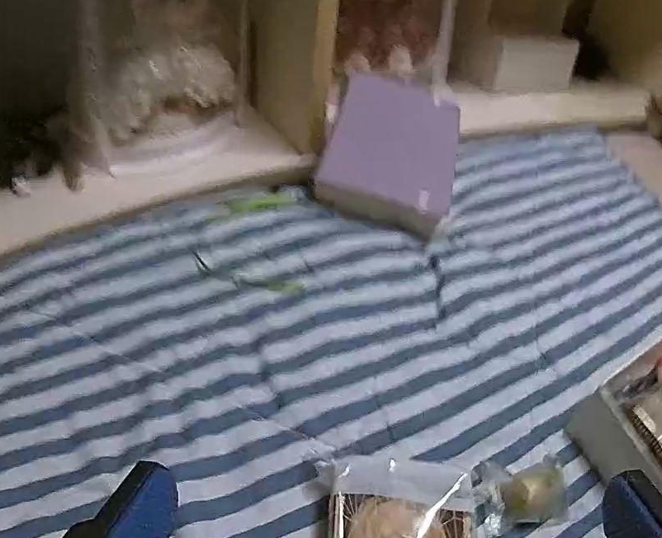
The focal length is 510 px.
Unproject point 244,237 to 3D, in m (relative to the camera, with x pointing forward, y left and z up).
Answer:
(0.383, 0.062, 0.023)

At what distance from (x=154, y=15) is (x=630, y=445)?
0.472m

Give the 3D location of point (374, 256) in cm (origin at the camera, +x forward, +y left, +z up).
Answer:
(38.9, -3.1, 0.9)

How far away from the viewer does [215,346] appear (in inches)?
12.39

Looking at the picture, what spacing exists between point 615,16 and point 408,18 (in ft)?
1.752

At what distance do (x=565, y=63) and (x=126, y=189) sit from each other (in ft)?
1.966

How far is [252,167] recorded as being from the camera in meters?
0.444

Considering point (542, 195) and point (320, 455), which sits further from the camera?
point (542, 195)

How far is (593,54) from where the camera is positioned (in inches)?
33.08

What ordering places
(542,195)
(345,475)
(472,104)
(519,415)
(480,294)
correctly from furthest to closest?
(472,104) > (542,195) > (480,294) > (519,415) > (345,475)

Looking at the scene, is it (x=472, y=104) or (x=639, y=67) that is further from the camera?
(x=639, y=67)

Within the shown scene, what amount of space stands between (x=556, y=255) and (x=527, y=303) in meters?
0.077

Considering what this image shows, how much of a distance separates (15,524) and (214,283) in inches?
7.75

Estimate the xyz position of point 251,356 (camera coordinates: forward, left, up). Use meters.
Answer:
(0.313, 0.047, -0.050)

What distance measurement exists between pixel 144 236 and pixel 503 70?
0.483 meters

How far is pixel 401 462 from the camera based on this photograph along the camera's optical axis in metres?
0.262

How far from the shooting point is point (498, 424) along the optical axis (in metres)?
0.305

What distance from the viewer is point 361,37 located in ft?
1.762

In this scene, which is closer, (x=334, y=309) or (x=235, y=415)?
(x=235, y=415)

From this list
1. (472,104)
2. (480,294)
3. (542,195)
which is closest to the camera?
(480,294)

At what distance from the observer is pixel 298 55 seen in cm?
43.4

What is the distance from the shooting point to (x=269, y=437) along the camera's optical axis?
0.277 metres

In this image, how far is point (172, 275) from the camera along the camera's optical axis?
35.1 cm
